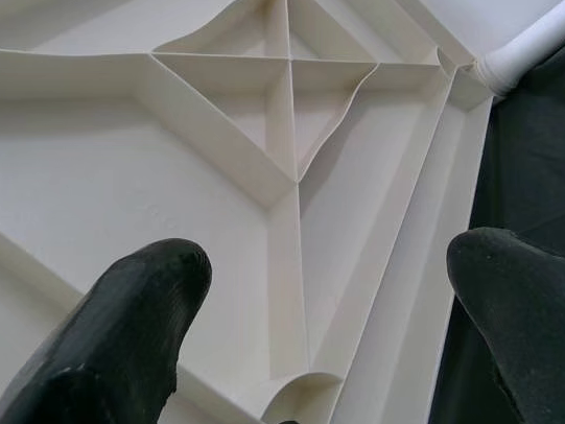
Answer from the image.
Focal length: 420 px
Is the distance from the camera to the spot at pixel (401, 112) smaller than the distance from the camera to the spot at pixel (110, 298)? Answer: No.
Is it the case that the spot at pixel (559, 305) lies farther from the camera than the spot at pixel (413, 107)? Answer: No.
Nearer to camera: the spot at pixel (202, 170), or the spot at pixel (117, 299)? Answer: The spot at pixel (117, 299).
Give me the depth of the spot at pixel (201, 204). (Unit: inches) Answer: 7.7 in.
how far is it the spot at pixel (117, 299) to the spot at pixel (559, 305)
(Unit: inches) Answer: 2.7 in.
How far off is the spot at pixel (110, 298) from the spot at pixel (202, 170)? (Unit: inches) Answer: 5.6 in.
